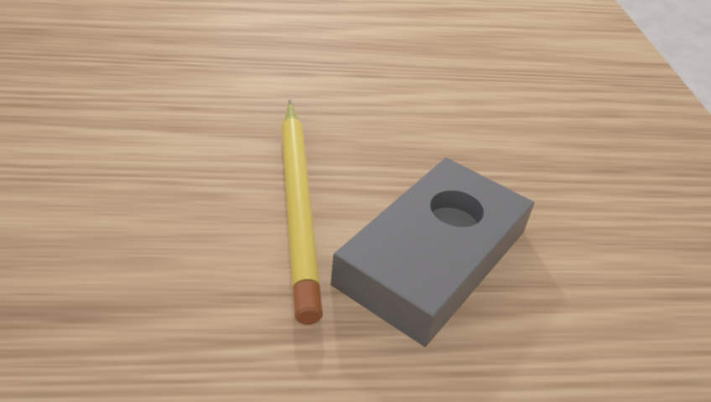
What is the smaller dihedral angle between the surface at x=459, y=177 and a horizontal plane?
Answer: approx. 0°
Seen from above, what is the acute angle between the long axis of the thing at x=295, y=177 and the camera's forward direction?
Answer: approx. 11°
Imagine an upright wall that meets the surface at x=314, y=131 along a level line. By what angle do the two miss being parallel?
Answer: approx. 90°
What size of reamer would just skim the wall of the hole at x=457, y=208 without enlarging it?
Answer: approx. 0.022 meters
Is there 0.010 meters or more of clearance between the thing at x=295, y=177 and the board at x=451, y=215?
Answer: no
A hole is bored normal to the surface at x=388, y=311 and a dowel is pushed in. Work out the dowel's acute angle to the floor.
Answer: approx. 0°
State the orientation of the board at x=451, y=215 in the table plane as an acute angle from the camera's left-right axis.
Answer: approx. 52°
